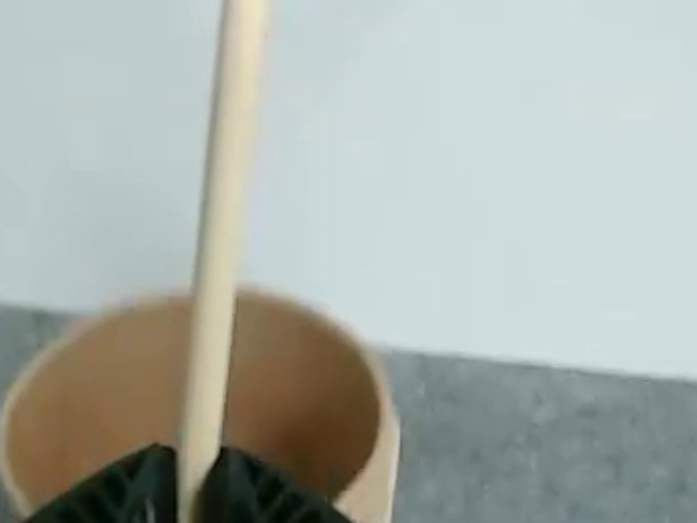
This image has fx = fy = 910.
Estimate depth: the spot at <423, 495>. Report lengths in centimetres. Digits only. 38.7
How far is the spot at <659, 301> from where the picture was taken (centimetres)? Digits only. 43.7
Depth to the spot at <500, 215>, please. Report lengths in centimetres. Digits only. 42.3
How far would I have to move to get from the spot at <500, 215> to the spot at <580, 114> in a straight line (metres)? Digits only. 0.057
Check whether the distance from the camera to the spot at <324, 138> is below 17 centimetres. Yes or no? No
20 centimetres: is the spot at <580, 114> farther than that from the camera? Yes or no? Yes
